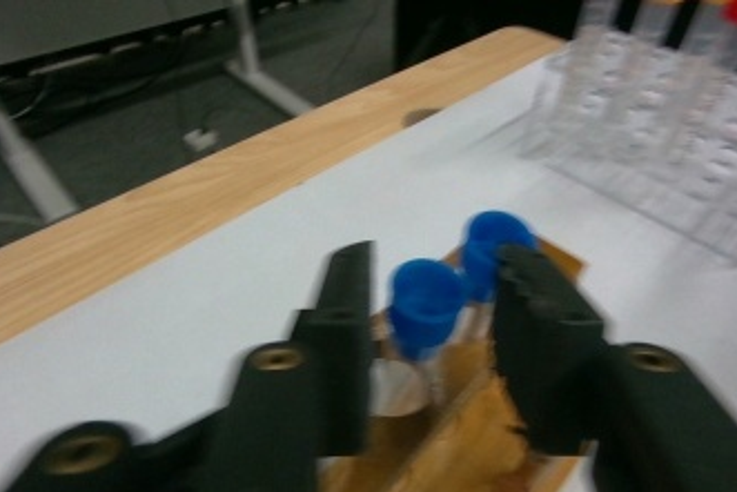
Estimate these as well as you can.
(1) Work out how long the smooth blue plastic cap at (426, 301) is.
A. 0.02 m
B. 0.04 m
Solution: A
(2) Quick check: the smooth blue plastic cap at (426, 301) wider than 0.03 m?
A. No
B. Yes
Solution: A
